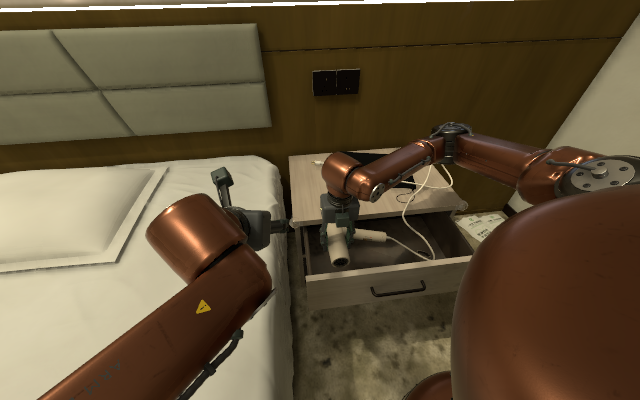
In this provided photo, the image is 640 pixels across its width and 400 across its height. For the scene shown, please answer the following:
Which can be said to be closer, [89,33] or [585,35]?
[89,33]

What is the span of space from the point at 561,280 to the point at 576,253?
3.9 cm

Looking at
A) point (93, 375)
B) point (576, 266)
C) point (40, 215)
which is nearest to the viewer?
point (93, 375)

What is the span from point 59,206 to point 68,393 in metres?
0.818

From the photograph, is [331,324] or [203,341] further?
[331,324]

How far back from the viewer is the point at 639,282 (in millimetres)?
191

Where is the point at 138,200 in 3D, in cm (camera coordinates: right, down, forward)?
(-62.2, 0.2, 84.1)

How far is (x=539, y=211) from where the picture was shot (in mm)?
292

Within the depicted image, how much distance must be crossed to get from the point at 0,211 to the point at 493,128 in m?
1.783

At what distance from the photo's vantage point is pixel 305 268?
3.856 ft

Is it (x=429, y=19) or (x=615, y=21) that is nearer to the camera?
(x=429, y=19)

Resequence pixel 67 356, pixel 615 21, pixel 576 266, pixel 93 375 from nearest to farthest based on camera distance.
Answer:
pixel 93 375
pixel 576 266
pixel 67 356
pixel 615 21

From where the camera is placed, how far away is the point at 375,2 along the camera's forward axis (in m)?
0.779

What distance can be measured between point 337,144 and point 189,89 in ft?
1.950

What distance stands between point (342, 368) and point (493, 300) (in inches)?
35.82

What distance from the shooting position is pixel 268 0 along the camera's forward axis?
0.760m

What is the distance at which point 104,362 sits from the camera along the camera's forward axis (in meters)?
0.161

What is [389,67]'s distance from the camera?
900 millimetres

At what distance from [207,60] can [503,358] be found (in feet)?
3.162

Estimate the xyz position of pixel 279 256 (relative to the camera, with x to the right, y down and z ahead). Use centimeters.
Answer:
(-12.5, 17.5, 76.0)

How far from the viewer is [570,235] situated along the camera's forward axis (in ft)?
0.810

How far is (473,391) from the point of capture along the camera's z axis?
8.07 inches

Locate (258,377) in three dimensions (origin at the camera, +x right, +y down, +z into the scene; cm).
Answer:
(-12.0, 34.6, 47.9)
